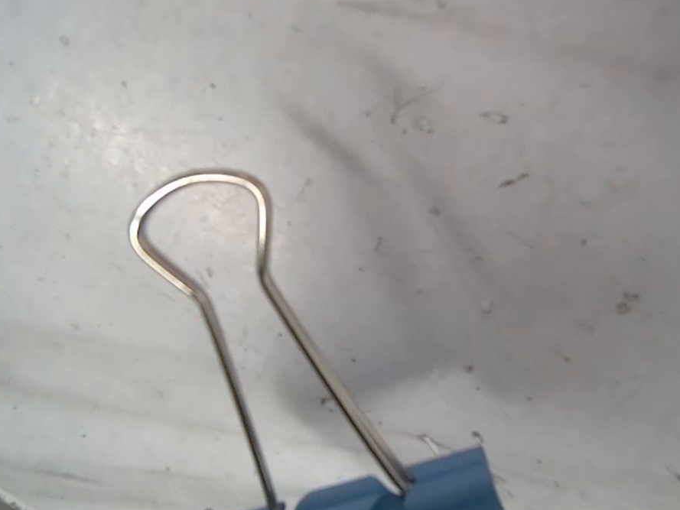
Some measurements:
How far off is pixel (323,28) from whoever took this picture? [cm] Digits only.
9.3
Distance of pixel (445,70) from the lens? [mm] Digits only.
93
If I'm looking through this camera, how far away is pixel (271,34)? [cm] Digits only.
9.4
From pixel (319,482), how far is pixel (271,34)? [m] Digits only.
0.095
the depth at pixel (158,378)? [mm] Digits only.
122
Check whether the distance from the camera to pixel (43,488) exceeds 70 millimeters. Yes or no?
Yes
